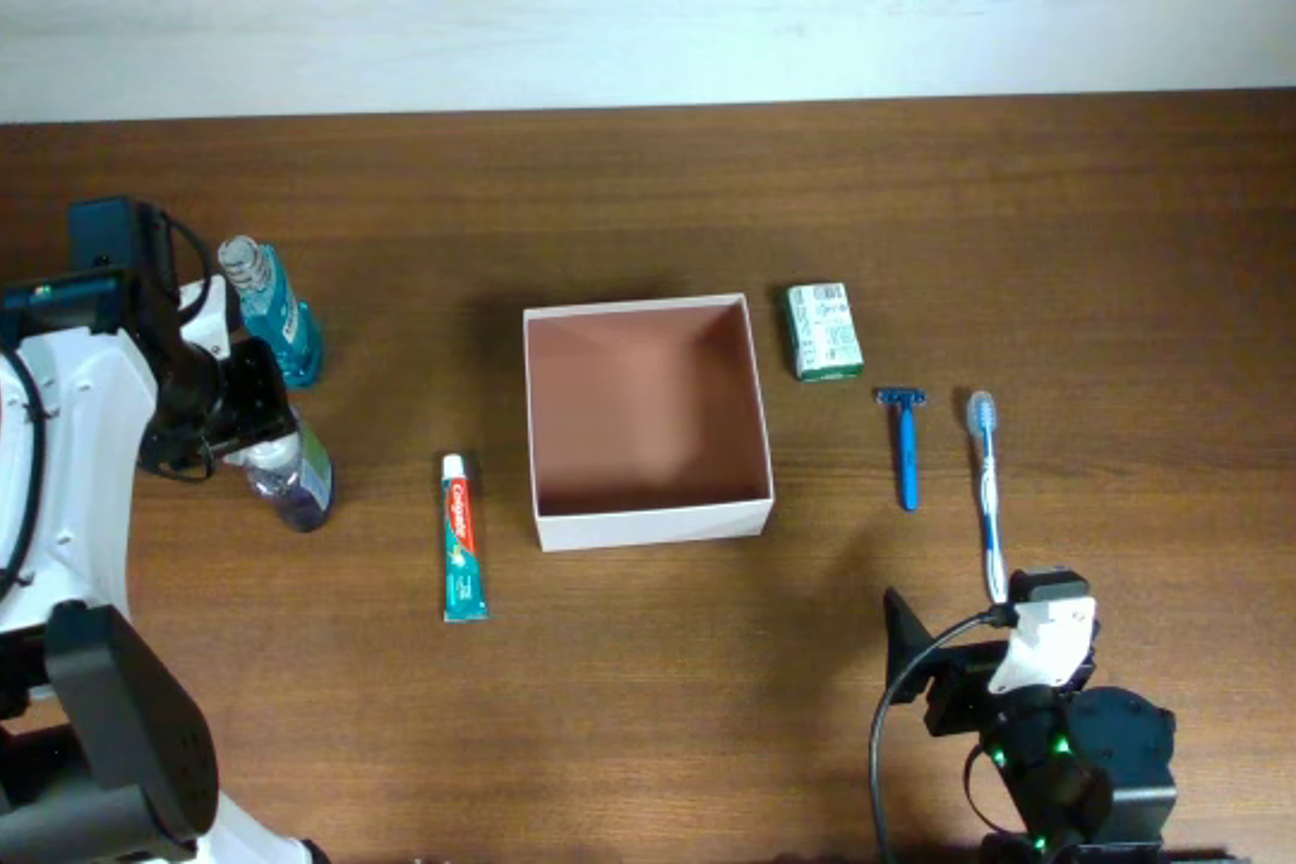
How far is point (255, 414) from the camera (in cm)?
74.2
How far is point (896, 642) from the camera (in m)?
0.772
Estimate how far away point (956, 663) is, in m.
0.707
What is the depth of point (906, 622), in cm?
74.2
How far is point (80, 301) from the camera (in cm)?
56.7
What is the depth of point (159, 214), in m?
0.685
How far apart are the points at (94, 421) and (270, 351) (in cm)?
24.1
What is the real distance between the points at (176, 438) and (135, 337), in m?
0.186
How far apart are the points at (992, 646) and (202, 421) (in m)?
0.535
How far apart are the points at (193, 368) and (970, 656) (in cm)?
52.6
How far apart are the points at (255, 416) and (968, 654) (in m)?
0.499
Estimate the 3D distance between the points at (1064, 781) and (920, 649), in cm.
12.3
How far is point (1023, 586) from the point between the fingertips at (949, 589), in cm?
5.2
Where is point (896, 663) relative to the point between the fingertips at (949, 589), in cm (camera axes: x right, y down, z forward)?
-4.7, 4.7, -3.5
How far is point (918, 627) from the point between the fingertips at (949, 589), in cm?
7.7
